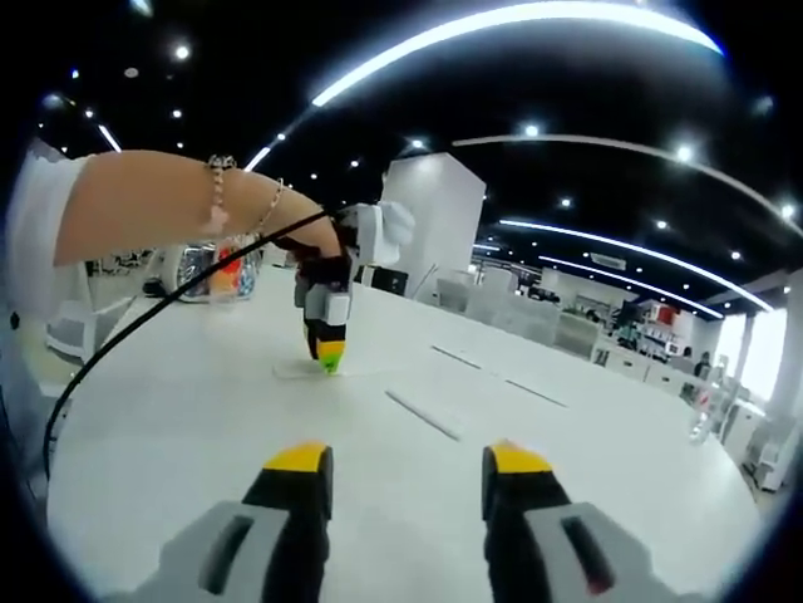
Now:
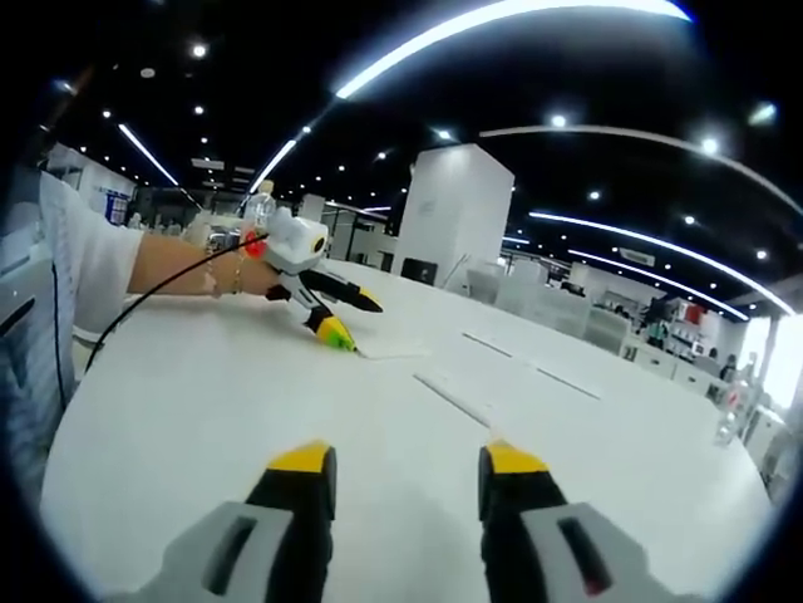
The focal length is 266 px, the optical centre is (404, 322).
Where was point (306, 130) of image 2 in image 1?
[281, 137]
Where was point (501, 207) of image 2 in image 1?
[471, 216]
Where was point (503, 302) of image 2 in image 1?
[473, 310]
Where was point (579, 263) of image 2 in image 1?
[549, 268]
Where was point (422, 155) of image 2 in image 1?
[394, 164]
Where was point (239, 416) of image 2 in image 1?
[223, 438]
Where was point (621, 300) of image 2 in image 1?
[592, 304]
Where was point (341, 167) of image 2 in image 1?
[314, 175]
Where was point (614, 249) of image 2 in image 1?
[585, 254]
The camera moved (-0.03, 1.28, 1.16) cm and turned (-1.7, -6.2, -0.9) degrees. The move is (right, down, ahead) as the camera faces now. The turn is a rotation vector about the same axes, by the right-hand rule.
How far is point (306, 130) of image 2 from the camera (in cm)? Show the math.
Match in image 1: (281, 137)
Lens distortion: too large to triangulate
Depth ≈ 304.3 cm
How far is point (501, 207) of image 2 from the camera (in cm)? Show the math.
Match in image 1: (471, 216)
Lens distortion: too large to triangulate
Depth ≈ 315.2 cm
